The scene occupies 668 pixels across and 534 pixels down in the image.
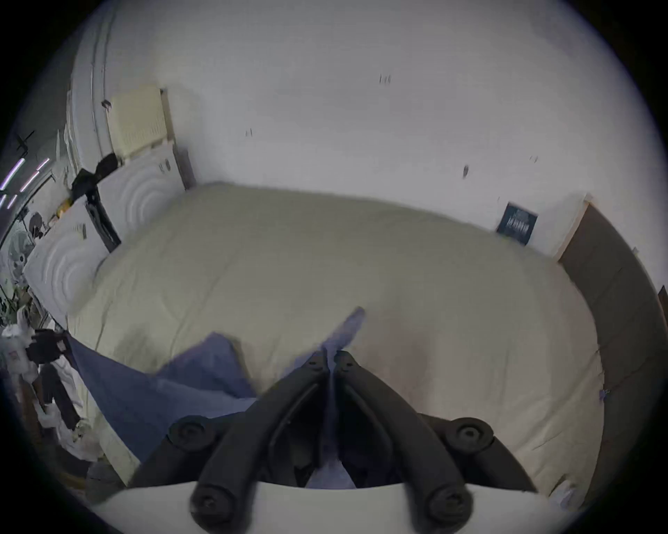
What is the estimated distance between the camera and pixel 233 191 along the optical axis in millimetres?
867

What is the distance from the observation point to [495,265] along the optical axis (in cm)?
47.2

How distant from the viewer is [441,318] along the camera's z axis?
36.0cm

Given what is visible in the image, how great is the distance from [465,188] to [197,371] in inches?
37.90

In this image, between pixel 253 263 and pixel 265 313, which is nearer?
pixel 265 313

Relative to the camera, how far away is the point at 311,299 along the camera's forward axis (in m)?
0.403

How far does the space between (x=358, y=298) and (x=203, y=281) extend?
0.387 meters

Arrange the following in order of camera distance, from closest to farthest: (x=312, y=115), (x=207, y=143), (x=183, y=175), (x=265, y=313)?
(x=265, y=313) < (x=312, y=115) < (x=207, y=143) < (x=183, y=175)

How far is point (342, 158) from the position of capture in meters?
0.731

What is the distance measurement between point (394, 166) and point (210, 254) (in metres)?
0.714

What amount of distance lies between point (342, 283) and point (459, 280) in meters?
0.297

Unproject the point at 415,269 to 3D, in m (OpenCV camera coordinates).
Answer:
(0.202, 0.006, 0.464)

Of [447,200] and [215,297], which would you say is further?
[447,200]

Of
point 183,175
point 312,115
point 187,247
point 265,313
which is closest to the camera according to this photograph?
point 265,313

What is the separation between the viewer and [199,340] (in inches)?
12.65

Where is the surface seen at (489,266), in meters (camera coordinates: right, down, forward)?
(0.461, -0.004, 0.471)

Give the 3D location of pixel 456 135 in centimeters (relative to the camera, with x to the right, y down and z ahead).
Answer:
(43.4, -46.8, 50.6)

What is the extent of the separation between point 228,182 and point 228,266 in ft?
2.613

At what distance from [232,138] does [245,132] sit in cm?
10.5

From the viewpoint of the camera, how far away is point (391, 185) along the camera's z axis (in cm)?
73.6

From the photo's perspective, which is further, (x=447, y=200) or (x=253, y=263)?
(x=447, y=200)

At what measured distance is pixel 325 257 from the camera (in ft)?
1.635

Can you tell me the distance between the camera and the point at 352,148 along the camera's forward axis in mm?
688
